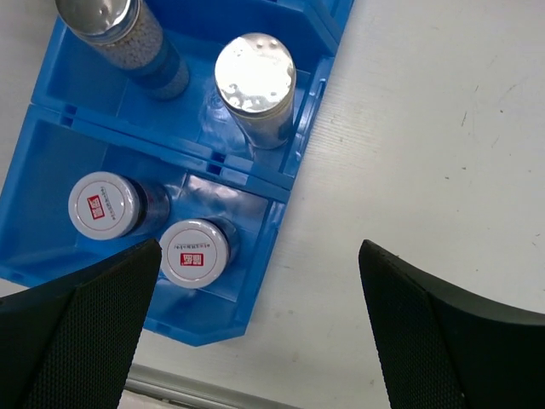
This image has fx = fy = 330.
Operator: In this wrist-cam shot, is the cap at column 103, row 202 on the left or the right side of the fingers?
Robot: left
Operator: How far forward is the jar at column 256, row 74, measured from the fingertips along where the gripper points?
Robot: 13.9 centimeters
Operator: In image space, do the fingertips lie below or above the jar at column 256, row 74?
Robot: below
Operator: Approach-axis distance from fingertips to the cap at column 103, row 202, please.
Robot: 10.7 centimeters
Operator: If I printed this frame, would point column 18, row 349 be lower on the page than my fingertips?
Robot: yes
